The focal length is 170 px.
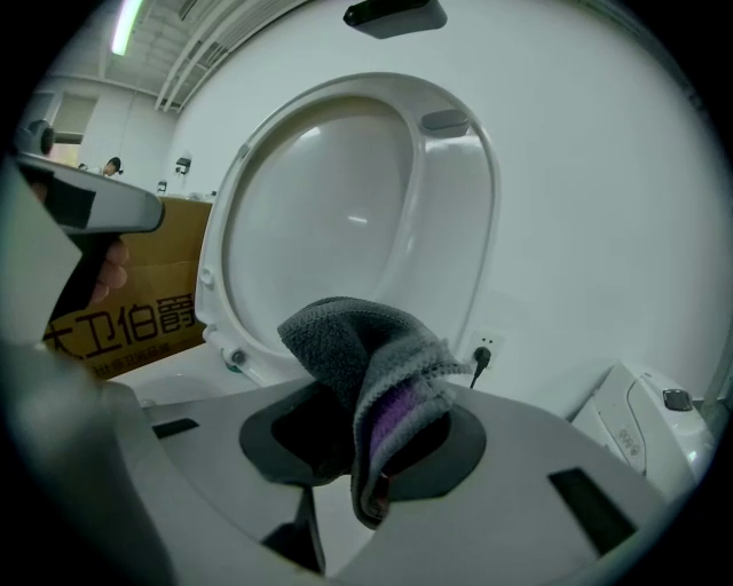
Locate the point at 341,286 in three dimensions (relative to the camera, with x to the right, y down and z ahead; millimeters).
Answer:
(-22, -2, 146)

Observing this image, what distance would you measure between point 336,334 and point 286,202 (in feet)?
0.535

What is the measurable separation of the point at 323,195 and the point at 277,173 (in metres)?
0.086

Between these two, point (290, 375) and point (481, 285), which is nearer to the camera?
point (481, 285)

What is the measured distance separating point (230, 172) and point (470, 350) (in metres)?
0.397

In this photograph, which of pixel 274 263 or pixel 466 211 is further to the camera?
pixel 274 263

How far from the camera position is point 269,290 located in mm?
180

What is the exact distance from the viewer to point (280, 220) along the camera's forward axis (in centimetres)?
17.2

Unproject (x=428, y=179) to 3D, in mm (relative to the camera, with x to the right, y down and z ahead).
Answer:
(47, -84, 115)

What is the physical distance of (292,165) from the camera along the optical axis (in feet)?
0.543

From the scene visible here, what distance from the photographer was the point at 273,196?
0.176 m

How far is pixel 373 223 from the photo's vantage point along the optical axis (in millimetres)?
134

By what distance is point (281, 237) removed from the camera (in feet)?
0.562

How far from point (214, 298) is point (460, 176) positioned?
1.140 ft

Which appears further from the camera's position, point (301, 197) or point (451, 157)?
point (301, 197)

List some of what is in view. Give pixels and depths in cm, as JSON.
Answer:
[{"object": "grey cloth", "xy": [368, 359], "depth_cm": 8.8}]

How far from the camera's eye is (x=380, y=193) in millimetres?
131

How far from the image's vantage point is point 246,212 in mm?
191
